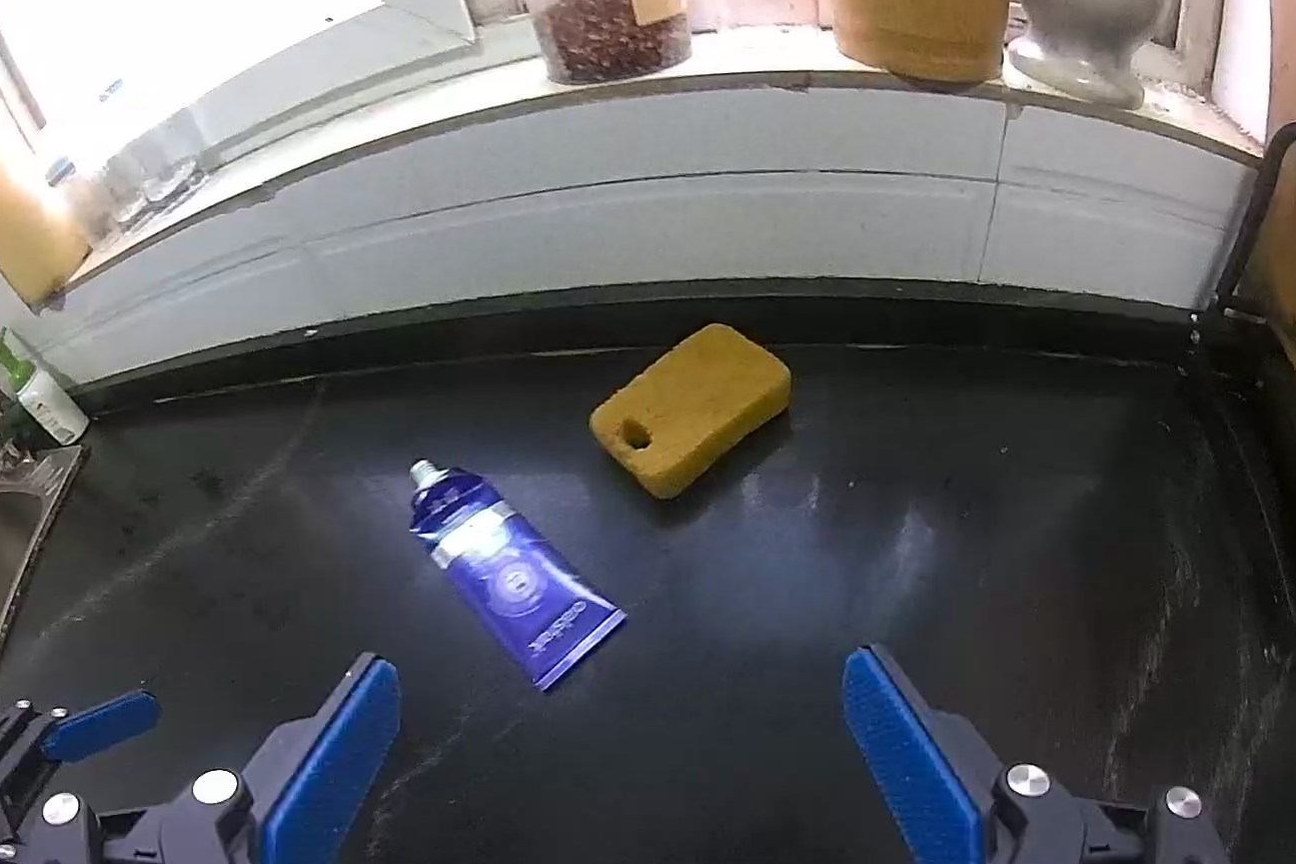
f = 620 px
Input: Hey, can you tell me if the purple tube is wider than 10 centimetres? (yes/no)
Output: No
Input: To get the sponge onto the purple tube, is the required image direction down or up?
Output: down
